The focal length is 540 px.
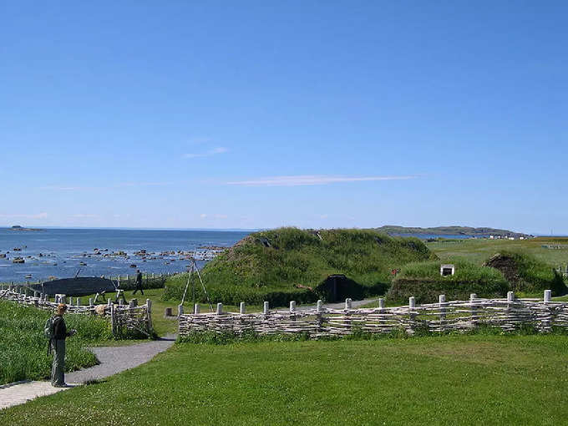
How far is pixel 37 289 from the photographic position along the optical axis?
4062 centimetres

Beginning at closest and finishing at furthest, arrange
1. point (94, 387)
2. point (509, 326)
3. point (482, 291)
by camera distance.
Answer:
point (94, 387)
point (509, 326)
point (482, 291)

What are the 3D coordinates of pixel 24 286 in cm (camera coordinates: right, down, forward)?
(-2019, 569, 4188)

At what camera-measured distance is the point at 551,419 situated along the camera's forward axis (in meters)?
9.84

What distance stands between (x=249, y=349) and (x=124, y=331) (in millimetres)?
8172

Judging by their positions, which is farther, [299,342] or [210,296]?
[210,296]

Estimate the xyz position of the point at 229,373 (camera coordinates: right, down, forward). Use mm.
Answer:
(-1438, 4227, 14141)

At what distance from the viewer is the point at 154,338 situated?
23.7 metres

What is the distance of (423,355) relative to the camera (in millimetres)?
15359

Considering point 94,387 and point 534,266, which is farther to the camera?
point 534,266

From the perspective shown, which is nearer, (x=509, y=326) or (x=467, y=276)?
(x=509, y=326)

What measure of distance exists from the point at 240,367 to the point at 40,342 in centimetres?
932

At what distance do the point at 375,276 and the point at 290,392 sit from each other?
30.7 meters

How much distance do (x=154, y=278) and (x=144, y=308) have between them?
2583 cm

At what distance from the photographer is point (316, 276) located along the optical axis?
39.1 metres

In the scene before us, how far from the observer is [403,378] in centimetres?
1255

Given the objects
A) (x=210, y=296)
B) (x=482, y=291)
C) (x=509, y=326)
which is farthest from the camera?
(x=210, y=296)

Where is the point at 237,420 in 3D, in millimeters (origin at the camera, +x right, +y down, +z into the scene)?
(-890, 3983, 10320)

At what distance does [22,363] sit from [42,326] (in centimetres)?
717

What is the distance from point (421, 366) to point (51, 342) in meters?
9.95

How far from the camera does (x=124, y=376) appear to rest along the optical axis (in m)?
15.5

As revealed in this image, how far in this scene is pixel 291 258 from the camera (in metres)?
40.8

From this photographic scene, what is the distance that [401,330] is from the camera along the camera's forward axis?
1925cm
